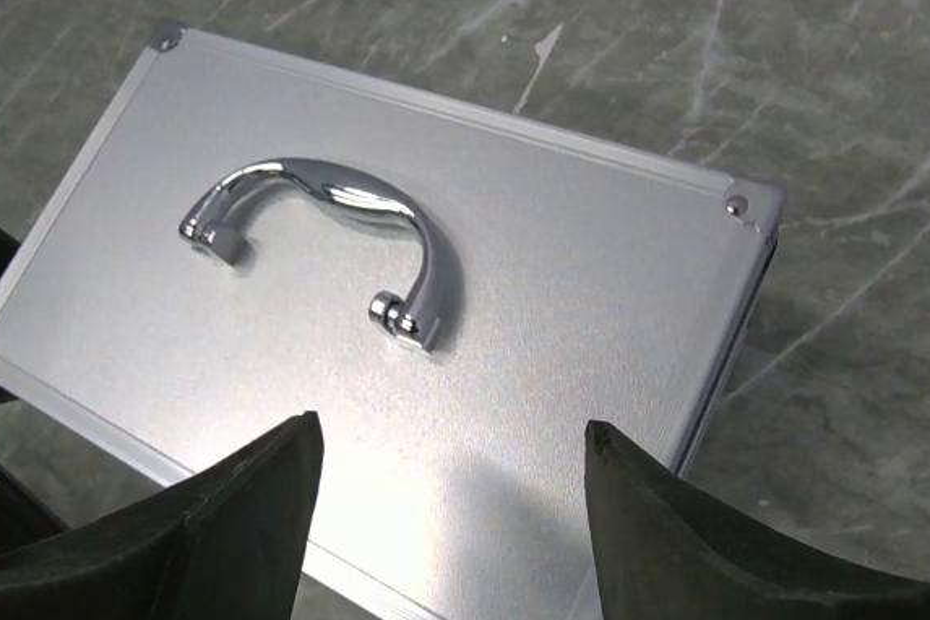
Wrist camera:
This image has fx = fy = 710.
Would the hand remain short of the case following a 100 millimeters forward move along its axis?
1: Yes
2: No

1: Yes

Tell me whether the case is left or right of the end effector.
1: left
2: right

1: left

